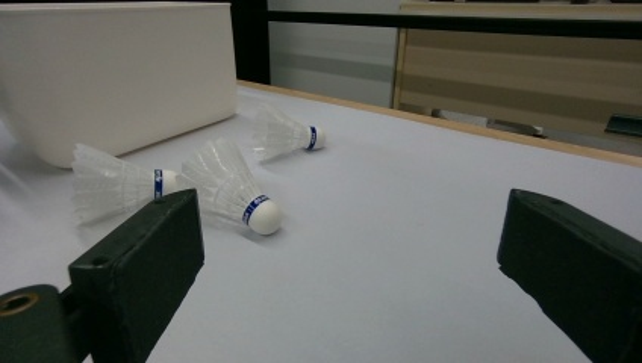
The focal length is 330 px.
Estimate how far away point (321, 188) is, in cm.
30.5
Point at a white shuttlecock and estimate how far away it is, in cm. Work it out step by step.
Position in the image: (215, 173)
Opposite edges: (208, 209), (253, 179)
Size in pixels = √((253 - 208)² + (209 - 179)²) = 54 px
Real size ≈ 4.2 cm
Depth = focal length · real size / size in pixels = 330 · 4.2 / 54 = 25.7 cm
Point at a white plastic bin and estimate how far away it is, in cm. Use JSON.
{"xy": [118, 71], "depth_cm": 32.8}
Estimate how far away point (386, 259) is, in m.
0.223
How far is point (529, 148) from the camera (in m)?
0.382
